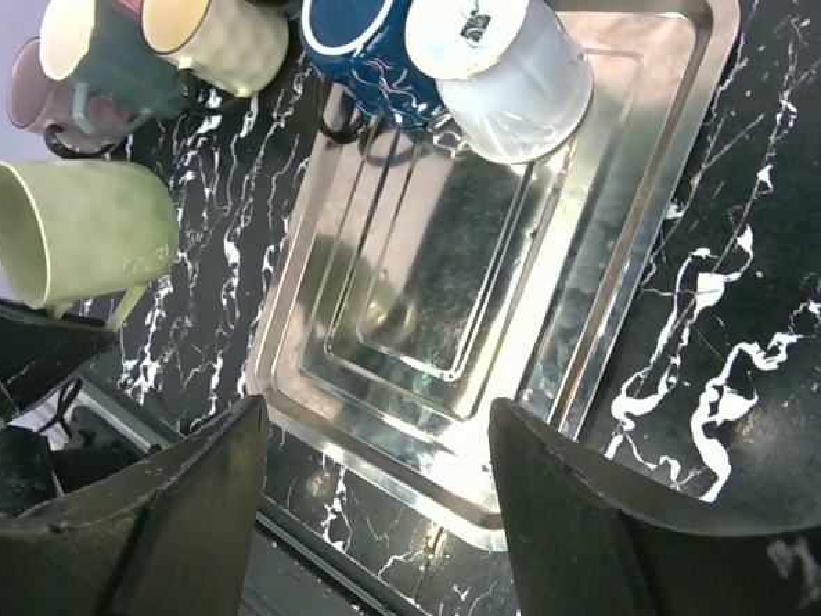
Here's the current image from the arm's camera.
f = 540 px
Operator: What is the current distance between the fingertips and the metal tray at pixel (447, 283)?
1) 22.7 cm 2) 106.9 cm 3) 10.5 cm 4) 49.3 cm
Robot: 1)
